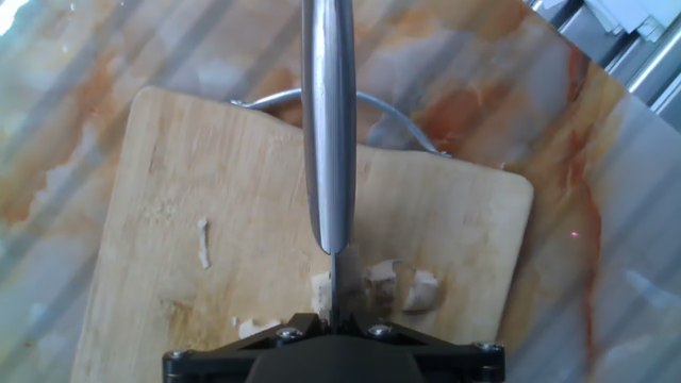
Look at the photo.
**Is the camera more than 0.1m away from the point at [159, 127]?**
yes

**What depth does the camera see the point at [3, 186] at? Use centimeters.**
28.0cm

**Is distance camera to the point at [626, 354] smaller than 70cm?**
yes

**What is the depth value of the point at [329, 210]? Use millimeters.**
156mm

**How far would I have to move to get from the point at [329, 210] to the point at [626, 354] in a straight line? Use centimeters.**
26.2cm

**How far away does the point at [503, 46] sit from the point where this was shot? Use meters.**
0.289m

